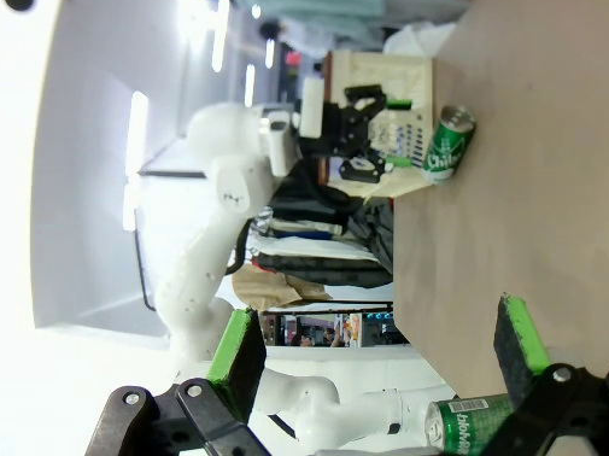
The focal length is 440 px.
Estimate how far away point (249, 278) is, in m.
2.081
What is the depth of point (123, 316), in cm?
257.3
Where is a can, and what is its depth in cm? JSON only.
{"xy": [455, 129], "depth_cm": 61.0}
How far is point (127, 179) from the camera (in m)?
2.883
